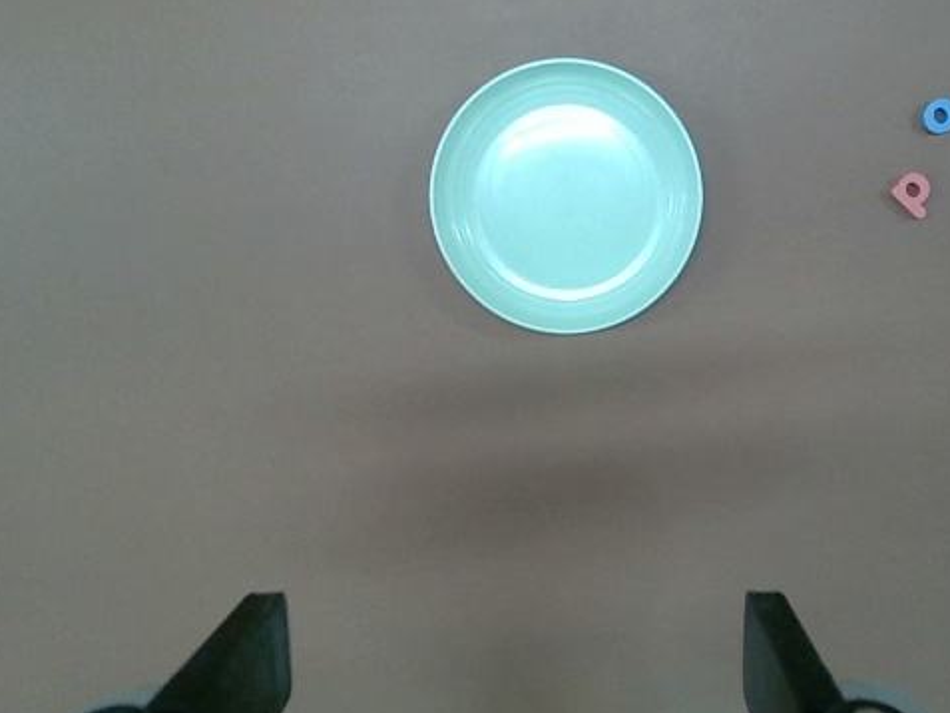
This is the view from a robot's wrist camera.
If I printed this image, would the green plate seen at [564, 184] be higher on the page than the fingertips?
Yes.
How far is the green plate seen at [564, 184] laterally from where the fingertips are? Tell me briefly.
7 mm right, approximately.
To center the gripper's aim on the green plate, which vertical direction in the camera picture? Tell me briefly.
Up.
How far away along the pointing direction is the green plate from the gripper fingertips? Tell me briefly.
The green plate: 423 mm.
